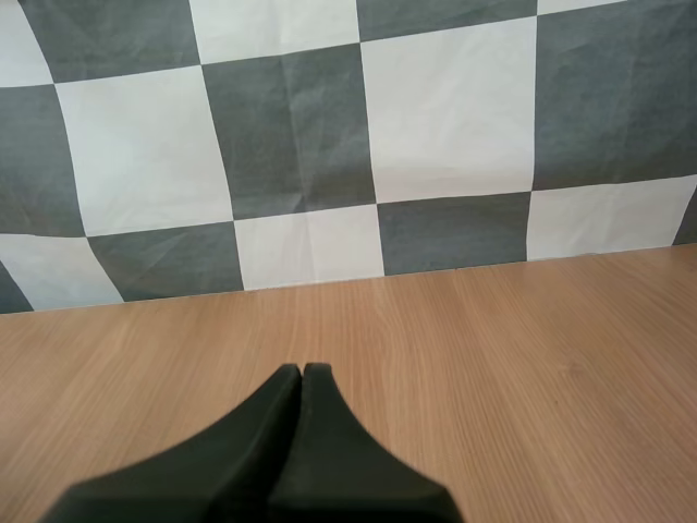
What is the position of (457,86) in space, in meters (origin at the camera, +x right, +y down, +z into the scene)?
(0.100, -0.168, 0.393)

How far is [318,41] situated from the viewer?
1.290 ft

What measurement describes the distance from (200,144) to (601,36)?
38.5cm

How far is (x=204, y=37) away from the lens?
0.40 m

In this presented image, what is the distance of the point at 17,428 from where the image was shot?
1.055 feet

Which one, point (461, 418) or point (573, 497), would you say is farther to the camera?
point (461, 418)

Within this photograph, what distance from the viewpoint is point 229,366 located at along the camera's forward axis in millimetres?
361

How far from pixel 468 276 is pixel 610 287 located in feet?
0.43

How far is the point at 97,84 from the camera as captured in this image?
415 mm

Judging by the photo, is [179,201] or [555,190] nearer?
[555,190]

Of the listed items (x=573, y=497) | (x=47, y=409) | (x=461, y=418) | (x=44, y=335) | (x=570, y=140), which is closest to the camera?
(x=573, y=497)

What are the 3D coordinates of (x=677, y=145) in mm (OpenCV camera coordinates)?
(306, -113, 392)

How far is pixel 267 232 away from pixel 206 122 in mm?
127

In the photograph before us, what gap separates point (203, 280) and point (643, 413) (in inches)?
16.38

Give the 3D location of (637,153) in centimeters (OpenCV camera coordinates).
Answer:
(27.2, -10.8, 39.7)

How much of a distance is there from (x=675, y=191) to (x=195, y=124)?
0.48m

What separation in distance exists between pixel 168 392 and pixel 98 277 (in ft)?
0.72

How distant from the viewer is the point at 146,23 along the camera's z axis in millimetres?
394

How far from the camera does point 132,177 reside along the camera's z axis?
0.44 meters

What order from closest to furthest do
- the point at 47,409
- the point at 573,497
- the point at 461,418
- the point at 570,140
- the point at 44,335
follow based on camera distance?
the point at 573,497, the point at 461,418, the point at 47,409, the point at 570,140, the point at 44,335

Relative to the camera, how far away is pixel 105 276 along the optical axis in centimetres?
47.8

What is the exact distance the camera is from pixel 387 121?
1.353 ft

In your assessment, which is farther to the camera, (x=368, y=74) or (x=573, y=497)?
(x=368, y=74)
